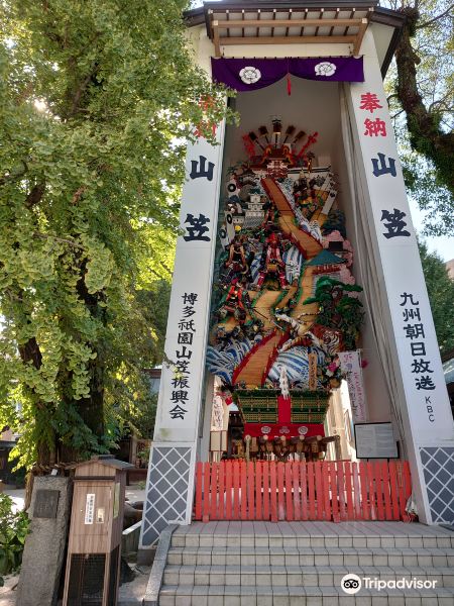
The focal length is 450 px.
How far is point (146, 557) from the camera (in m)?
6.031
